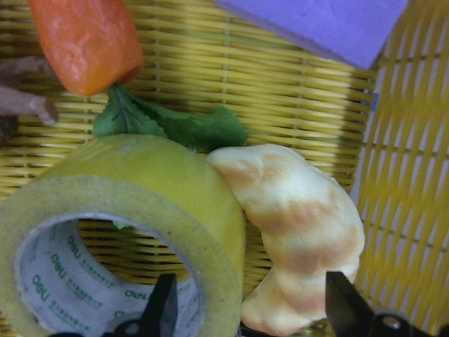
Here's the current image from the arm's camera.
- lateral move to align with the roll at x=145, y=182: 0.040 m left.
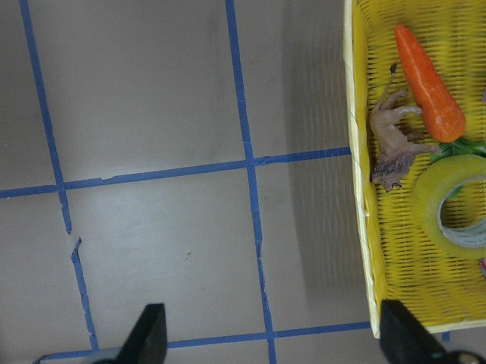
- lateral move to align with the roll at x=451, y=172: 0.210 m right.
